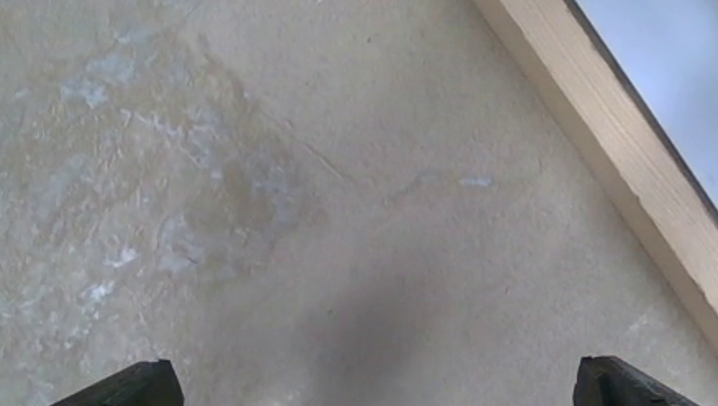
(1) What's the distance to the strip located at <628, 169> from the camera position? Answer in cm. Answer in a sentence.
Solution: The strip located at <628, 169> has a depth from the camera of 19.4 centimeters.
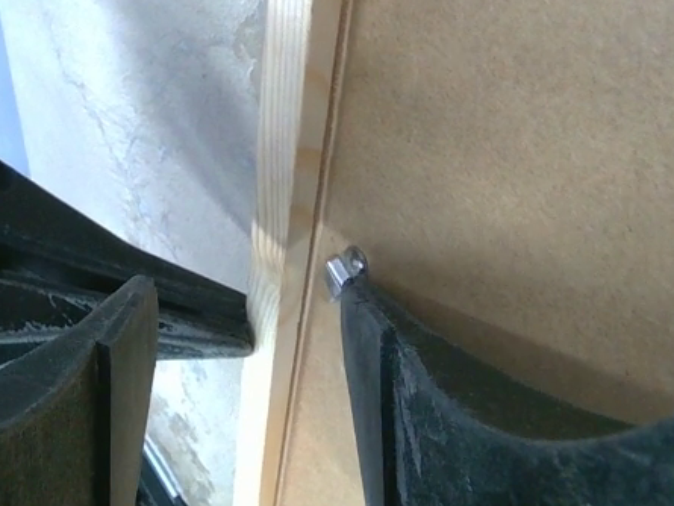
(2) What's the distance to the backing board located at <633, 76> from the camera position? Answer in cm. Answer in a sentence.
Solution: The backing board located at <633, 76> has a depth from the camera of 8.9 centimeters.
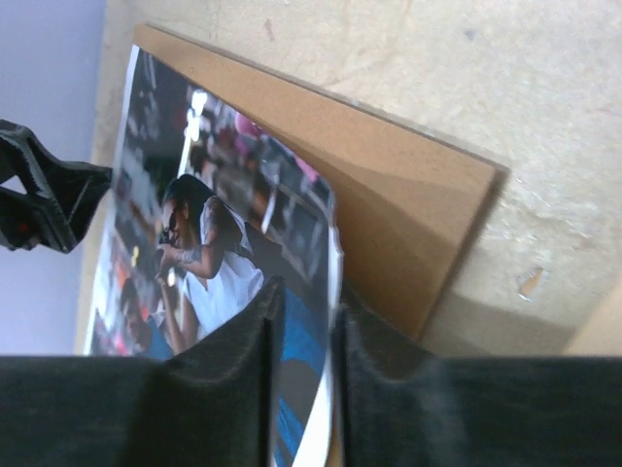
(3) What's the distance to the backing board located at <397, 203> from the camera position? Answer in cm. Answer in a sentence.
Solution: The backing board located at <397, 203> has a depth from the camera of 14.0 centimeters.
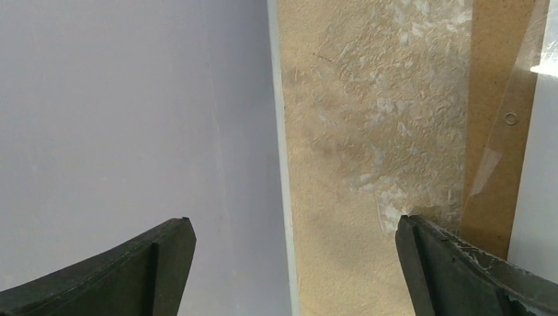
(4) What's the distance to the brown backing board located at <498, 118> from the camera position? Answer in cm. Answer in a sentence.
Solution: The brown backing board located at <498, 118> has a depth from the camera of 11.3 centimeters.
